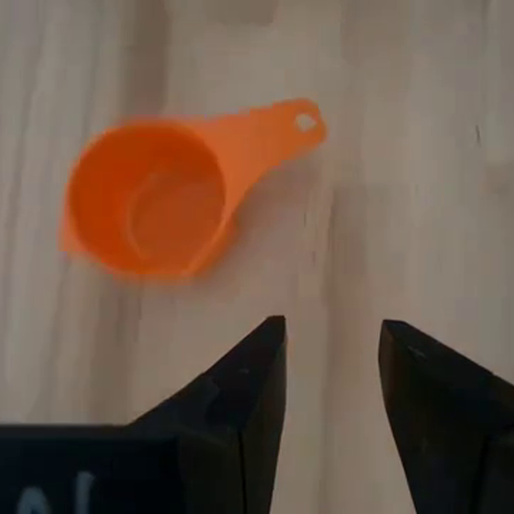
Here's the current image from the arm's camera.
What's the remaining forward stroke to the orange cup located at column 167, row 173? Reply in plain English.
Only counting the approach direction, the orange cup located at column 167, row 173 is forward of the fingertip plane by 18.3 cm.
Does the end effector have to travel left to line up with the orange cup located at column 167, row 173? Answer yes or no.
yes
